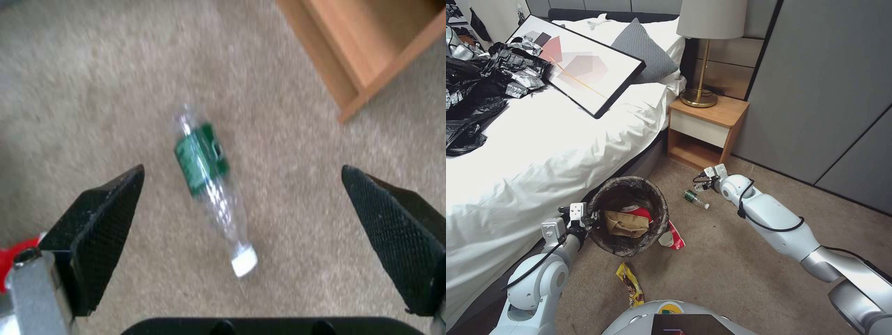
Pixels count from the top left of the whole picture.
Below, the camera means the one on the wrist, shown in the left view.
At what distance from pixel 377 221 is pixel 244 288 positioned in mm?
237

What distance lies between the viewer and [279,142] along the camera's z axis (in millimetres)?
349

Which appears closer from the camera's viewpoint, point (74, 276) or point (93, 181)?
point (74, 276)

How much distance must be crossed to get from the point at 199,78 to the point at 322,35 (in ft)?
0.65

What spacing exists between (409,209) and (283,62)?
331 mm

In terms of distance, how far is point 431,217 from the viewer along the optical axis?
7.9 cm

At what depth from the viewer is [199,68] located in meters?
0.35

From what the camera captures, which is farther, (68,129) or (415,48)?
(68,129)

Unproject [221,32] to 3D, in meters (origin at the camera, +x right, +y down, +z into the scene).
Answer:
(-0.001, -0.169, 0.371)

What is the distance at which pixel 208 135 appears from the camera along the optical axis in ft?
0.91

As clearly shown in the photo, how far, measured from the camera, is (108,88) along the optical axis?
1.092 ft

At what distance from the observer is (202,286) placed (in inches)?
11.74

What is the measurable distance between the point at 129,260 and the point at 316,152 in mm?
297

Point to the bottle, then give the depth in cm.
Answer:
(206, 182), 27.1 cm

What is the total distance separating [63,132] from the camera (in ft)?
1.03

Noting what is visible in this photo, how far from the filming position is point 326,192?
0.34 meters

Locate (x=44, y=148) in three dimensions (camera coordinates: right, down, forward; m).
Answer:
(-0.244, -0.020, 0.307)

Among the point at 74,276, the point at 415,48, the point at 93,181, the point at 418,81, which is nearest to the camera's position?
the point at 74,276
